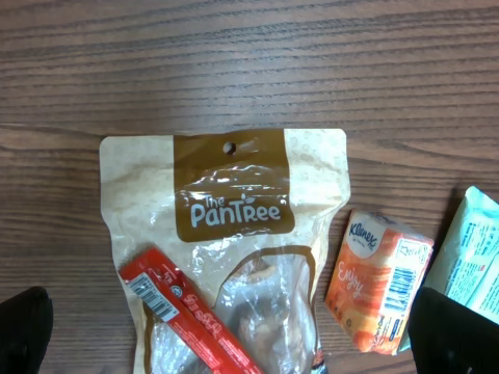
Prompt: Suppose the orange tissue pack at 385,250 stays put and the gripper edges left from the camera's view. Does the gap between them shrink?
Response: no

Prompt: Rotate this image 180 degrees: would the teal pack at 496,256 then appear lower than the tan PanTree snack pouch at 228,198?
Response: no

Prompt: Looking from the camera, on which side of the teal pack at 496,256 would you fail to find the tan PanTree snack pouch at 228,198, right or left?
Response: right

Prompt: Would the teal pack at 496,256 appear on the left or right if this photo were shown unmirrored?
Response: right

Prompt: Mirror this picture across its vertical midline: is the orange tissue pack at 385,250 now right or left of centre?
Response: left

